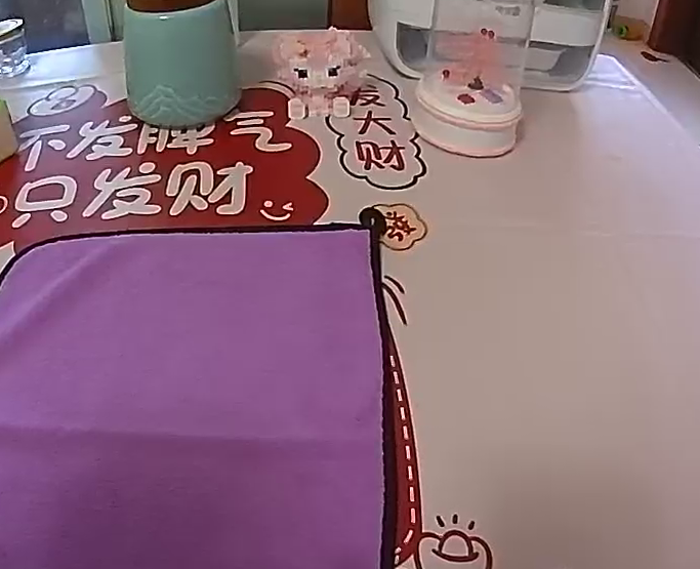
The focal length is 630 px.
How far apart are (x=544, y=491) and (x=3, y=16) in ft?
2.851

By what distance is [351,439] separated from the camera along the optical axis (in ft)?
1.161

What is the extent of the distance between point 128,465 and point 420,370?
191 millimetres

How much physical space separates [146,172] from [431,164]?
25.7 centimetres

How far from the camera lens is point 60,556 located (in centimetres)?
28.4

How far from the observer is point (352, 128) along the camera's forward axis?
23.71 inches

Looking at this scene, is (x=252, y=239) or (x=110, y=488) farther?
(x=252, y=239)

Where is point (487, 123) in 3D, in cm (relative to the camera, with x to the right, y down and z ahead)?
(12.8, -15.0, 55.8)

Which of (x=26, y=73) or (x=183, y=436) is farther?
(x=26, y=73)

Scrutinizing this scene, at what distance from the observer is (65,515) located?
30.2cm

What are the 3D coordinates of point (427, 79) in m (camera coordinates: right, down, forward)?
(0.078, -0.199, 0.582)

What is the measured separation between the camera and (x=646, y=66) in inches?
105.77

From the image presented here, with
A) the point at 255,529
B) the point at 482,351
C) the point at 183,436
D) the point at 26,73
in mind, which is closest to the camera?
the point at 255,529

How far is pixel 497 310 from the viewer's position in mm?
442

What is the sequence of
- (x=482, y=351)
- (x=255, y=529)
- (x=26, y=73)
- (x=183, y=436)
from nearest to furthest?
(x=255, y=529) < (x=183, y=436) < (x=482, y=351) < (x=26, y=73)

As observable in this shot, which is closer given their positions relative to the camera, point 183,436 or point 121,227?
point 183,436

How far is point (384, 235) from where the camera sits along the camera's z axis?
0.491 meters

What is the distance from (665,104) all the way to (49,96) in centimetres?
252.7

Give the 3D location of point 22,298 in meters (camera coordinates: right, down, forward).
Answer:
(-0.236, 0.004, 0.412)

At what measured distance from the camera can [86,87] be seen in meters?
0.658

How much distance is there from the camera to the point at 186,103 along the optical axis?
1.848ft

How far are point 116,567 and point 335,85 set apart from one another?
474mm

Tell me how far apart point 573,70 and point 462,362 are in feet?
1.508
